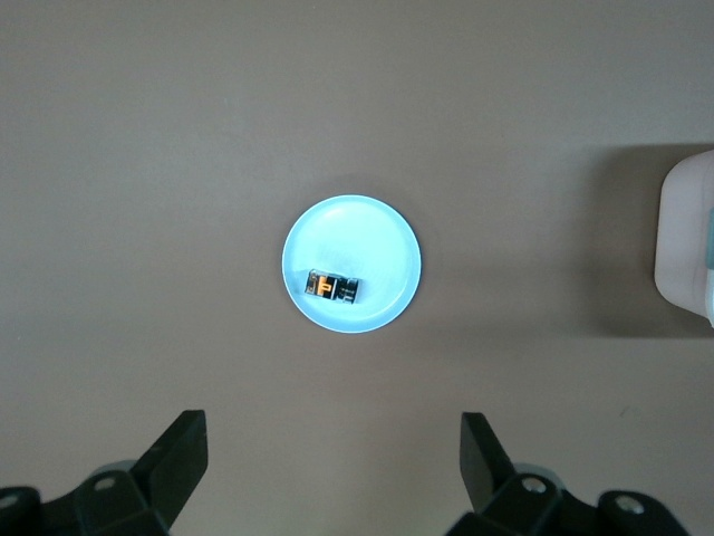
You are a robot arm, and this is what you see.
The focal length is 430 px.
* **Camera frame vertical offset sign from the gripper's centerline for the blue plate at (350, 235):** up
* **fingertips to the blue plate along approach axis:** 43.4 cm
